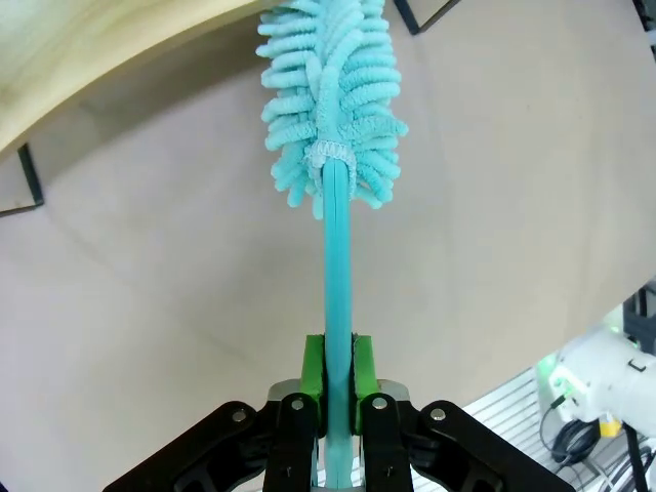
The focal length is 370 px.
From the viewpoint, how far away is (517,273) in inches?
14.54

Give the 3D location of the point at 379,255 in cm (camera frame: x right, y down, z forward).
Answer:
(4.2, 0.3, 34.2)

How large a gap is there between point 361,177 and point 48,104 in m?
0.158

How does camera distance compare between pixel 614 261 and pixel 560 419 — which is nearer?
pixel 614 261

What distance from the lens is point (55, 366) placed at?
316 millimetres

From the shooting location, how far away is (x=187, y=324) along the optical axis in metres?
0.329

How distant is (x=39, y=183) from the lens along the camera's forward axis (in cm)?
27.9

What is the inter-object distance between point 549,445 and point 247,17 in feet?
2.972

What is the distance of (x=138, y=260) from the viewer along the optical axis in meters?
0.310

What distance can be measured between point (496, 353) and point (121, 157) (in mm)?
437

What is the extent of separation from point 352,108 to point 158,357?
0.311 m

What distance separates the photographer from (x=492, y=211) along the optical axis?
35.0 centimetres

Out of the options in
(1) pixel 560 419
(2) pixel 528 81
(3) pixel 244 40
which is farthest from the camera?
(1) pixel 560 419

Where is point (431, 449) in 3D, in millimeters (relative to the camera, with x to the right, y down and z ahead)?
(28, 56, 94)

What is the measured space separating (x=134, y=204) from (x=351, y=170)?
248 mm

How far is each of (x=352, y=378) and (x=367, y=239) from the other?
220mm

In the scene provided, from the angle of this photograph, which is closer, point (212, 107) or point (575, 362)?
point (212, 107)

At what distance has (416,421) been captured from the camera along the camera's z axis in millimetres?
100

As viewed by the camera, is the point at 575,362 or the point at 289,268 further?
the point at 575,362

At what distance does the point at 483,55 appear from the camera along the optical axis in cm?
31.6

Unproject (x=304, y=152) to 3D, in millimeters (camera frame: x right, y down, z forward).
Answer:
(-11, -38, 139)

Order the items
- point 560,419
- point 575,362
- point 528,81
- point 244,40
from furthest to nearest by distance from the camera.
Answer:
point 560,419 > point 575,362 > point 528,81 > point 244,40

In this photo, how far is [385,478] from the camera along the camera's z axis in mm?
75
